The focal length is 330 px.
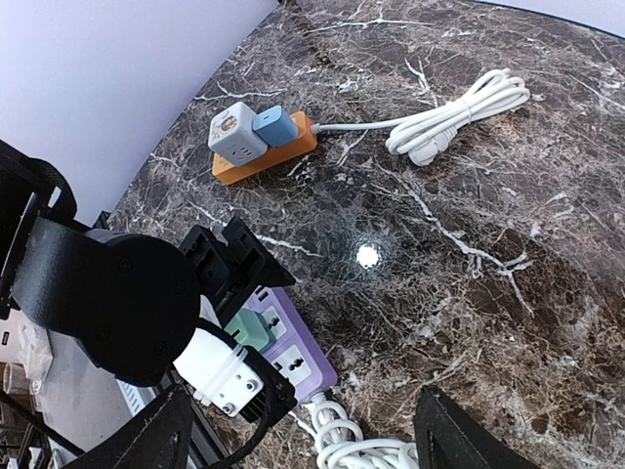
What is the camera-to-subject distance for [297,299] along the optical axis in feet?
1.172

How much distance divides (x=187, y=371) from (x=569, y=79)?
18.77 inches

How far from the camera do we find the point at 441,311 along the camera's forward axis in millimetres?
276

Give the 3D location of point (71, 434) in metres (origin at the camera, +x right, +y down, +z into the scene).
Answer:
(-0.472, 0.404, 0.486)

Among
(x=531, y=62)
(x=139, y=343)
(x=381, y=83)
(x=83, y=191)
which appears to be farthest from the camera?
(x=83, y=191)

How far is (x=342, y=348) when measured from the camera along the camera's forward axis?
12.21 inches

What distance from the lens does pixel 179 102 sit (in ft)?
2.394

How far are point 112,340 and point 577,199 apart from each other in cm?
36.0

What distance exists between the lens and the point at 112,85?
0.607 metres

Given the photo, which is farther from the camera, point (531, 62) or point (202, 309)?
point (531, 62)

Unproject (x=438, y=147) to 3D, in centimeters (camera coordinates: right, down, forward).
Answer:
(13.5, -8.8, 30.7)

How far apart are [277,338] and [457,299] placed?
17.2 centimetres

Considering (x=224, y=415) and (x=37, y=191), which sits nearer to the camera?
(x=37, y=191)

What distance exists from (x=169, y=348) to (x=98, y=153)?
2.374 feet

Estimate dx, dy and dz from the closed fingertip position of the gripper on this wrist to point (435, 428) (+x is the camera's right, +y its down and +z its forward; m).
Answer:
(0.037, 0.002, -0.015)

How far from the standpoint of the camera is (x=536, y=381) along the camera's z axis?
0.209 metres

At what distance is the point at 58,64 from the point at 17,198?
0.623 meters

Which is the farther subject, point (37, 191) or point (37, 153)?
point (37, 153)

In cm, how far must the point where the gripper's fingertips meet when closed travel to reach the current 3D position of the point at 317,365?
20.2

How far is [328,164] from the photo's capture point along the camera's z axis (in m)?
0.407

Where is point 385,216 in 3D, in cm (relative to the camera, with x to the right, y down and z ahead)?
(8.5, -2.0, 34.2)

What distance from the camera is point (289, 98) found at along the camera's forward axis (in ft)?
1.658

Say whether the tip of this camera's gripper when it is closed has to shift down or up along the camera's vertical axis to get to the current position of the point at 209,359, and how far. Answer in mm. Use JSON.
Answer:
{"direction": "down", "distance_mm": 23}

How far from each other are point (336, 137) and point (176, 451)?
15.66 inches

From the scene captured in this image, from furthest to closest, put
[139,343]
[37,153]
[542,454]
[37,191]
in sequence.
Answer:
[37,153] > [542,454] > [37,191] > [139,343]

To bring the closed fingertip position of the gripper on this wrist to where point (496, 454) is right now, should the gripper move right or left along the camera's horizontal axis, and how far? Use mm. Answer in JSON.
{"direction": "right", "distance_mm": 42}

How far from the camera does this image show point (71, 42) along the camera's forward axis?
49.9 centimetres
